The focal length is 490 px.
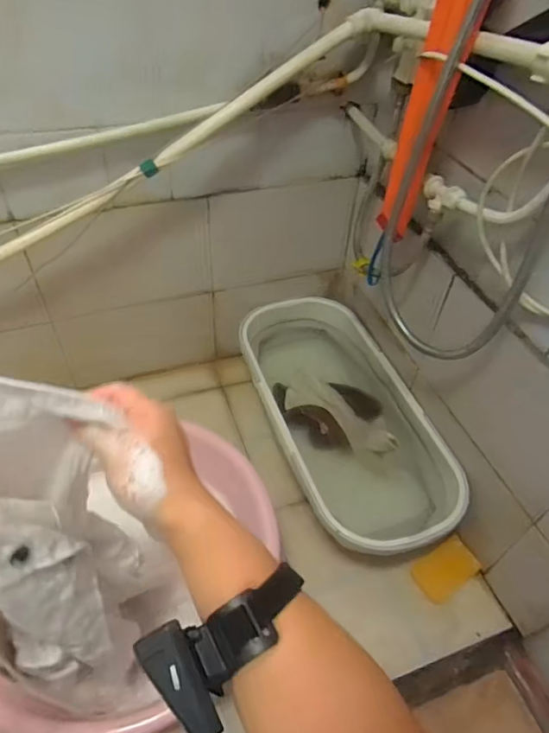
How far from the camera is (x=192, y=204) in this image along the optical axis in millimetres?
836

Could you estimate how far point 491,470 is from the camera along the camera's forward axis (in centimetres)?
73.2

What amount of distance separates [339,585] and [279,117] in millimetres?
716

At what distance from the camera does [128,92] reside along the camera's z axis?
0.678 meters

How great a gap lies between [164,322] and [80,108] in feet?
1.402

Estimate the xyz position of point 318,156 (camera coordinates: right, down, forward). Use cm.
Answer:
(7.5, -36.0, 84.5)

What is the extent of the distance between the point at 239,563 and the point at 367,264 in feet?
1.921

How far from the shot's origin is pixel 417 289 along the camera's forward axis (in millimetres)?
793

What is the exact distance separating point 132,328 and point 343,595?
0.642 meters

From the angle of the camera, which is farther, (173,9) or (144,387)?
(144,387)

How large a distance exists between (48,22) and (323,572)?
32.56 inches

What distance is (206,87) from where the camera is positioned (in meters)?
0.690

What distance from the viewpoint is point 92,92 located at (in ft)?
2.200

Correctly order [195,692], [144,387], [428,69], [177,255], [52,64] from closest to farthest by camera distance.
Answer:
[195,692], [428,69], [52,64], [177,255], [144,387]

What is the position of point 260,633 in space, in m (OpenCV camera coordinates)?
(-0.009, 0.164, 0.303)

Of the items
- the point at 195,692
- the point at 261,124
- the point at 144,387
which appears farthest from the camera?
the point at 144,387

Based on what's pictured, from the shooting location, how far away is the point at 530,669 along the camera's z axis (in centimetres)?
75.5

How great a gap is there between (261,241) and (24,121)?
0.417 meters

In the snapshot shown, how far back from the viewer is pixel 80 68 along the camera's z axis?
64.8 cm

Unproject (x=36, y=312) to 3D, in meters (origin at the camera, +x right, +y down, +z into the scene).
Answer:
(-0.400, -0.091, 0.830)

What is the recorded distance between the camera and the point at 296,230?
3.087ft

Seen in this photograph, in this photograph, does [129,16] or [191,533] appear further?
[129,16]

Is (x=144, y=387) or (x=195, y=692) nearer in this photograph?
(x=195, y=692)
